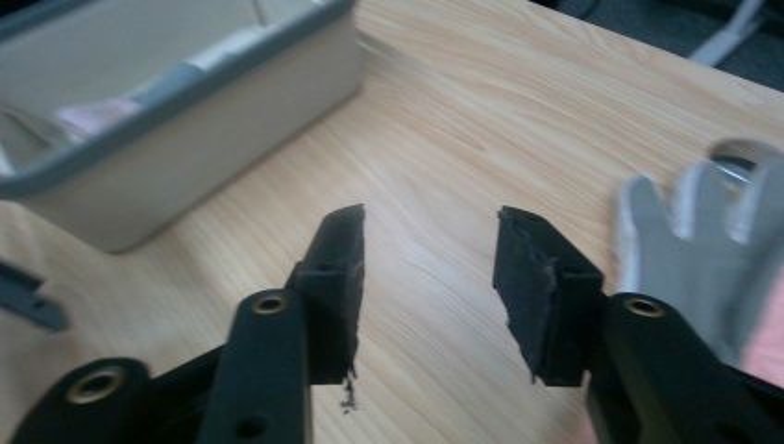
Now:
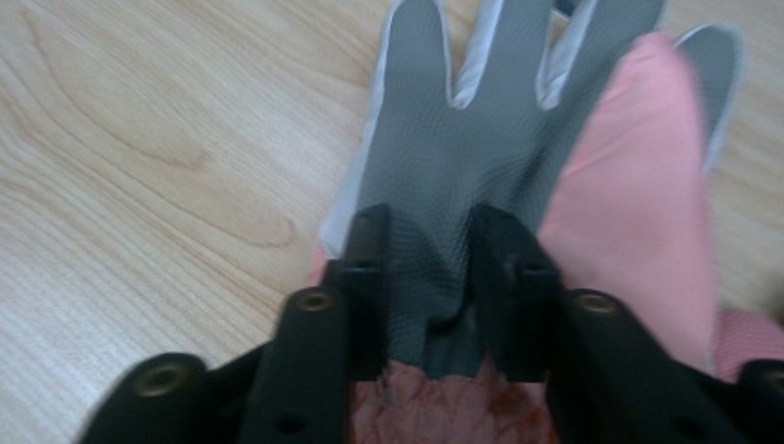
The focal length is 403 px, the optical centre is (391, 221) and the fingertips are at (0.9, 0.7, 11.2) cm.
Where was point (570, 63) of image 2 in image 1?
[753, 219]
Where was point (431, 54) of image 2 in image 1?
[653, 208]
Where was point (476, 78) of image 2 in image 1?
[682, 222]
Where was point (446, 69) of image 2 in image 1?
[662, 216]
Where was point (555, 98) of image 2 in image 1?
[743, 237]
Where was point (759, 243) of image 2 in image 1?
out of view
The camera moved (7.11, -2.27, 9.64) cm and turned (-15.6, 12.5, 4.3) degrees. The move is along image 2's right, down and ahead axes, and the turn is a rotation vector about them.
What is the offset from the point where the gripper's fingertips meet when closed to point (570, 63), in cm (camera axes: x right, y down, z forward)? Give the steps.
Same point in image 1: (753, 219)
Lens distortion: too large to triangulate
Depth by eye ~ 11.0 cm
Right of the camera = (x - centre x) * depth / focal length = (570 - 391) * 11.0 / 403 = 4.9 cm
Down from the camera = (y - centre y) * depth / focal length = (63 - 221) * 11.0 / 403 = -4.3 cm
Offset = (right, down, depth) - fingertips = (4.9, -4.3, 11.0) - (0.9, 0.7, 11.2) = (4.0, -5.0, -0.2) cm
Would closing now pinch that exact spot? no
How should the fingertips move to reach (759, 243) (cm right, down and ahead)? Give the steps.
Same point in image 1: out of view, so can't triangulate
Depth by eye ~ 14.0 cm
Right of the camera = (x - centre x) * depth / focal length = (759 - 391) * 14.0 / 403 = 12.8 cm
Down from the camera = (y - centre y) * depth / focal length = (243 - 221) * 14.0 / 403 = 0.8 cm
Offset = (right, down, depth) - fingertips = (12.8, 0.8, 14.0) - (0.9, 0.7, 11.2) = (11.9, 0.1, 2.8) cm
Would closing now pinch that exact spot? no
